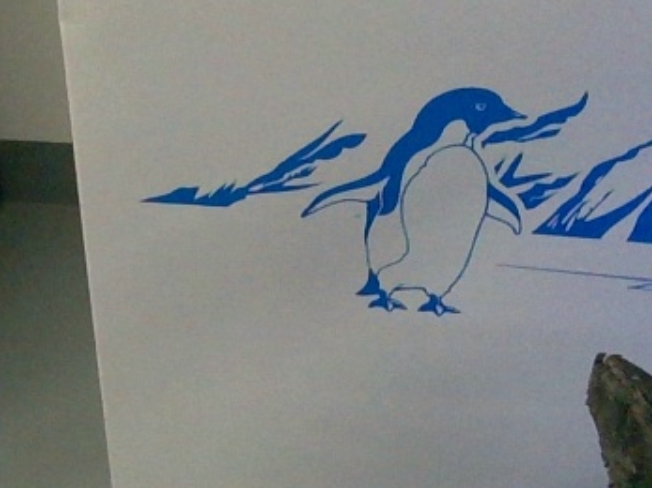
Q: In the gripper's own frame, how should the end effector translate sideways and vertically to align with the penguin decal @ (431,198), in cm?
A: 9.2 centimetres to the right, 10.3 centimetres down
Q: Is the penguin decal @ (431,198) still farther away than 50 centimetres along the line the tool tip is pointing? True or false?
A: False
